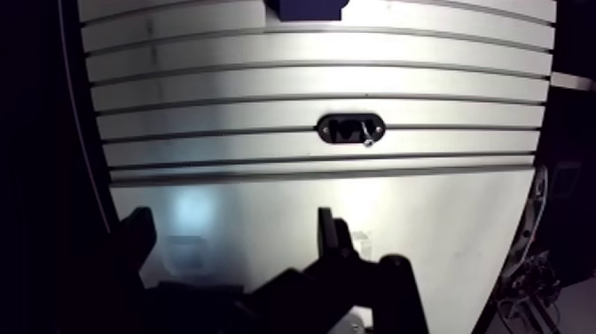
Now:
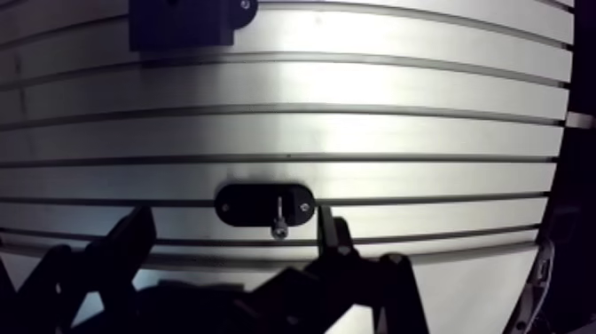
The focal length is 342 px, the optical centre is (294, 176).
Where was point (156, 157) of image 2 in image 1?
[273, 96]
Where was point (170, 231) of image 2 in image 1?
[279, 151]
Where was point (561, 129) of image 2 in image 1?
[547, 82]
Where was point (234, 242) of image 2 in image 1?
[326, 158]
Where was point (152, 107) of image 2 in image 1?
[274, 60]
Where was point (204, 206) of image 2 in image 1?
[309, 130]
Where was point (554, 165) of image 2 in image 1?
[543, 108]
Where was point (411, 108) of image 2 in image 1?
[445, 65]
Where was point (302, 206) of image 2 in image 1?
[377, 129]
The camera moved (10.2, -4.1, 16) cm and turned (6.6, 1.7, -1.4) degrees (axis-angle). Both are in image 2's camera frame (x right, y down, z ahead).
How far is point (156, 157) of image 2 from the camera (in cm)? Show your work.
In image 1: (273, 96)
Lens distortion: too large to triangulate
Depth ≈ 33.8 cm
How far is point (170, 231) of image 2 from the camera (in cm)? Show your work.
In image 1: (279, 151)
Lens distortion: too large to triangulate
Depth ≈ 36.6 cm
